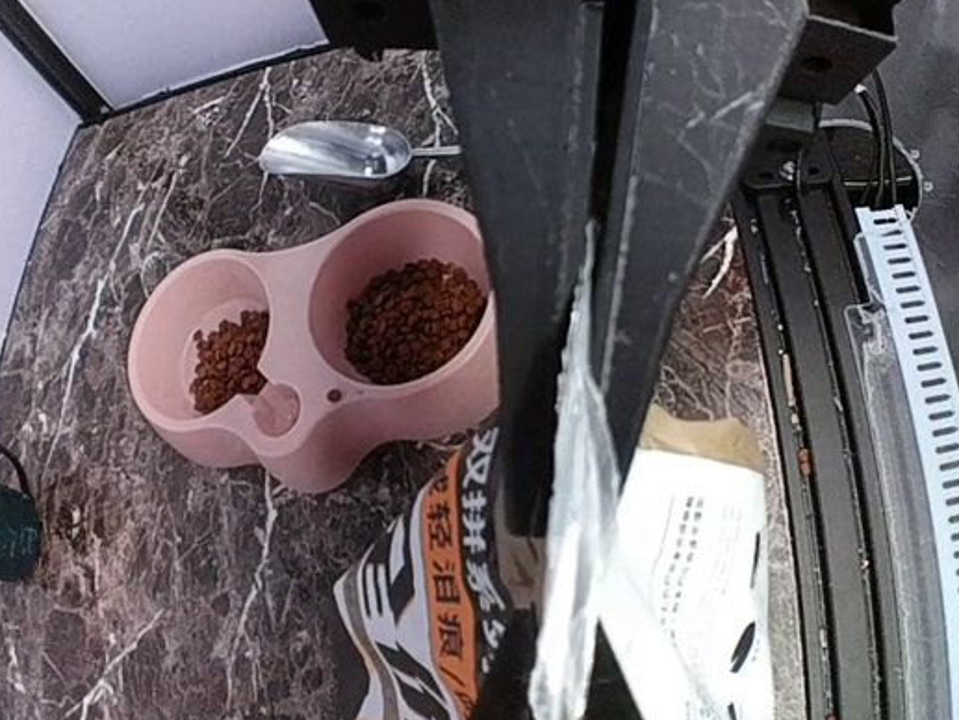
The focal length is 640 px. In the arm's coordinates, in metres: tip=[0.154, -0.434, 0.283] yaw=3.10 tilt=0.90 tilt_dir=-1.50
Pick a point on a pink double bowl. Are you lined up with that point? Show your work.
Pink double bowl: at (318, 416)
Going straight down, the gripper lands at: (554, 631)
Gap right in the picture ≈ -0.168 m
Gap up in the picture ≈ 0.104 m
Picture right, in the arm's axes = (cos(yaw), sin(yaw)) = (cos(3.10), sin(3.10)) = (-0.999, 0.042)
Picture up, in the arm's axes = (-sin(yaw), cos(yaw)) = (-0.042, -0.999)
Move = gap right × picture right + gap up × picture up = -0.168 × (-0.999, 0.042) + 0.104 × (-0.042, -0.999) = (0.163, -0.111) m
Target = tip + move = (0.154, -0.434) + (0.163, -0.111) = (0.317, -0.545) m
Distance to move = √(0.163² + (-0.111)²) = 0.197 m
Lined up (within 0.02 m)? 0.197 ≥ 0.02, so no
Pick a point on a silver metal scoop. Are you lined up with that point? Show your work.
Silver metal scoop: at (342, 153)
Going straight down, the gripper lands at: (554, 631)
Gap right in the picture ≈ -0.183 m
Gap up in the picture ≈ 0.304 m
Picture right, in the arm's axes = (cos(yaw), sin(yaw)) = (cos(3.10), sin(3.10)) = (-0.999, 0.042)
Picture up, in the arm's axes = (-sin(yaw), cos(yaw)) = (-0.042, -0.999)
Move = gap right × picture right + gap up × picture up = -0.183 × (-0.999, 0.042) + 0.304 × (-0.042, -0.999) = (0.170, -0.311) m
Target = tip + move = (0.154, -0.434) + (0.170, -0.311) = (0.324, -0.745) m
Distance to move = √(0.170² + (-0.311)²) = 0.354 m
Lined up (within 0.02 m)? 0.354 ≥ 0.02, so no
